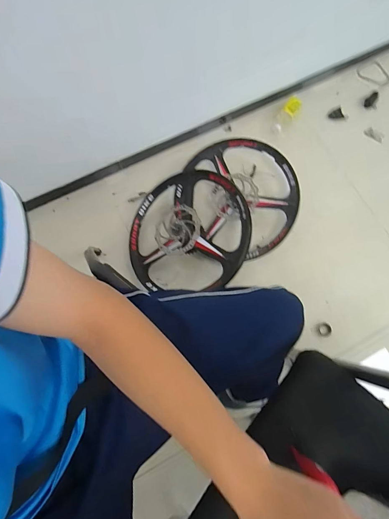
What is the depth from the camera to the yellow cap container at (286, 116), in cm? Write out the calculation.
Edges: (298, 97), (276, 132)
Physical span across the line of sight ~ 15.4 cm
Span in pixels = sqrt((298 - 276)**2 + (132 - 97)**2) = 41 px
Focal length ~ 310 px
Distance from the camera = focal length * physical span / span in pixels = 310 * 15.4 / 41 = 116.4 cm
